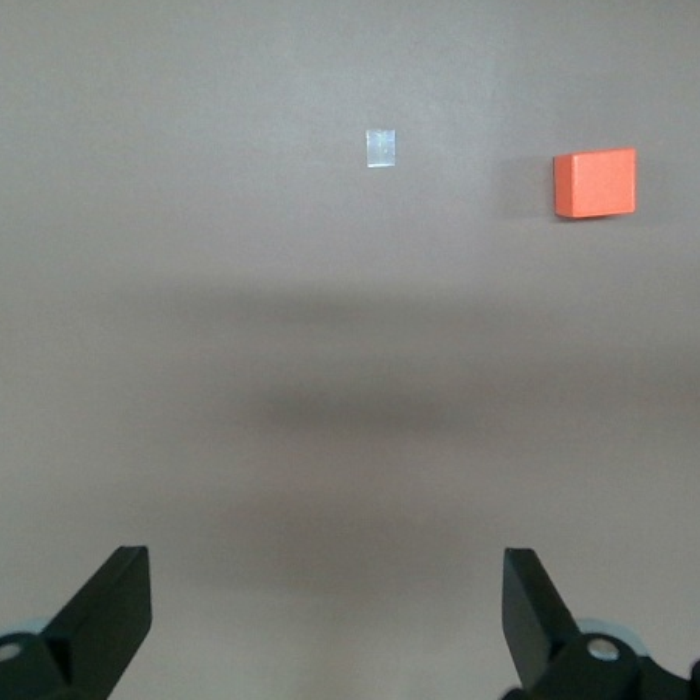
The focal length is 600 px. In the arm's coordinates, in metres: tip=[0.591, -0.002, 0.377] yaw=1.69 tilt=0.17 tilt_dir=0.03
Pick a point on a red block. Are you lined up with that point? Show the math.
Red block: pixel (597, 180)
Going straight down, the gripper lands at: (360, 294)
Gap right in the picture ≈ 0.189 m
Gap up in the picture ≈ 0.097 m
Picture right, in the arm's axes = (cos(yaw), sin(yaw)) = (cos(1.69), sin(1.69)) = (-0.119, 0.993)
Picture up, in the arm's axes = (-sin(yaw), cos(yaw)) = (-0.993, -0.119)
Move = gap right × picture right + gap up × picture up = 0.189 × (-0.119, 0.993) + 0.097 × (-0.993, -0.119) = (-0.119, 0.176) m
New position = tip + move = (0.591, -0.002) + (-0.119, 0.176) = (0.472, 0.174) m
Distance to move = √((-0.119)² + 0.176²) = 0.212 m
Lined up (within 0.02 m)? 0.212 ≥ 0.02, so no
